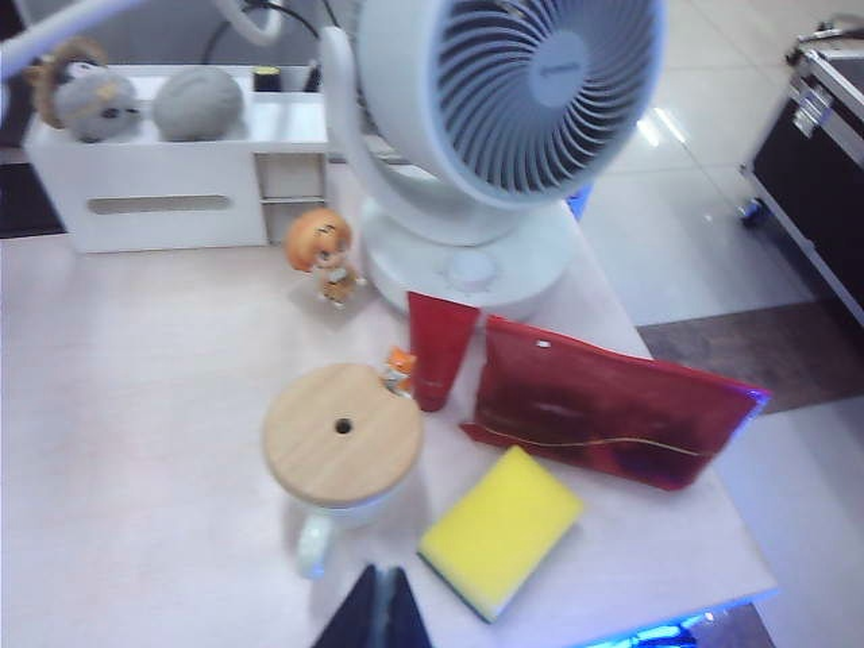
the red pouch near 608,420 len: 186 millimetres
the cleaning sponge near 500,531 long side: 108 millimetres
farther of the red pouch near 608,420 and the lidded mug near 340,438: The red pouch
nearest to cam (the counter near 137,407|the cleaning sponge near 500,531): The cleaning sponge
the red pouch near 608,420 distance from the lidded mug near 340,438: 201 millimetres
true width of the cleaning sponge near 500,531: 67 millimetres
